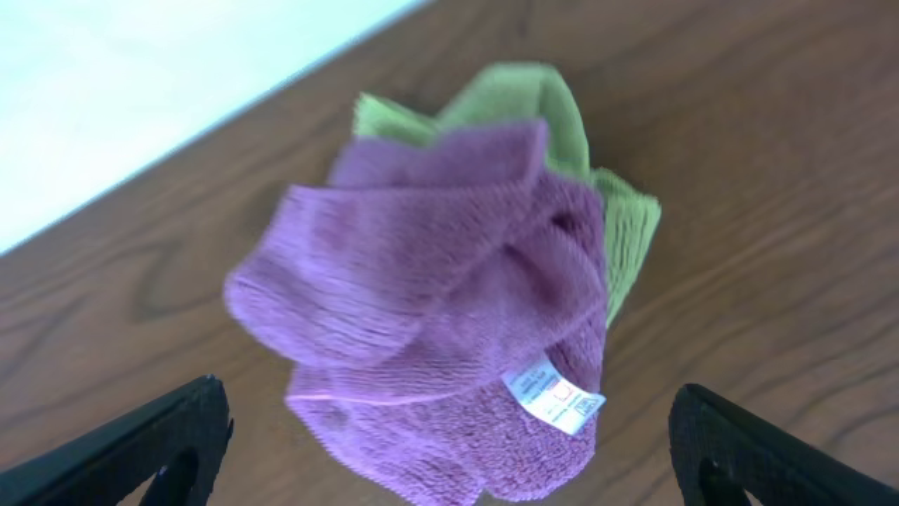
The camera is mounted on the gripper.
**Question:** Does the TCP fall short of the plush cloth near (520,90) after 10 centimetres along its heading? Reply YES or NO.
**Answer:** YES

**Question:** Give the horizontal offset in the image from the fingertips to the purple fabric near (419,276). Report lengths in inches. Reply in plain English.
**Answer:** The side offset from the fingertips to the purple fabric near (419,276) works out to 0.4 inches to the left.

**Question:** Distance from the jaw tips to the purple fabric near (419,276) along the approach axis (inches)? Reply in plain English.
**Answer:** Along the tool axis, the purple fabric near (419,276) sits beyond the tool tip by 3.2 inches.

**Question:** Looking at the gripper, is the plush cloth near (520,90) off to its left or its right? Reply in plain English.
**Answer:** Aligning the TCP with the plush cloth near (520,90) requires a shift to the right.

